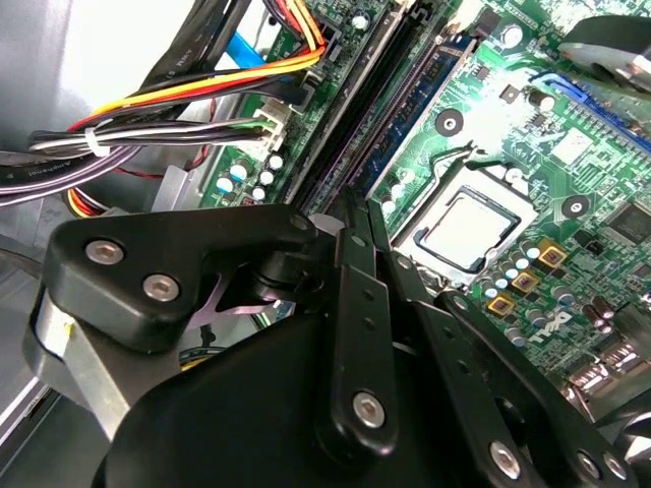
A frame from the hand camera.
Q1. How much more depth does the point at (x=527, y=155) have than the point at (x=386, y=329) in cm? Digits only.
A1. 9.1

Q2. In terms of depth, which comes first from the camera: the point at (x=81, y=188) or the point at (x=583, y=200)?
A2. point at (x=583, y=200)

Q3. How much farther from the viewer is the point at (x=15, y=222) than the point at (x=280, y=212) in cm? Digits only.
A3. 4.4

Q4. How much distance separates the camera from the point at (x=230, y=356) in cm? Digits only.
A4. 7.2

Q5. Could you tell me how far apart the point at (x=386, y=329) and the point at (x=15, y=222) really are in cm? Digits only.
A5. 16.0

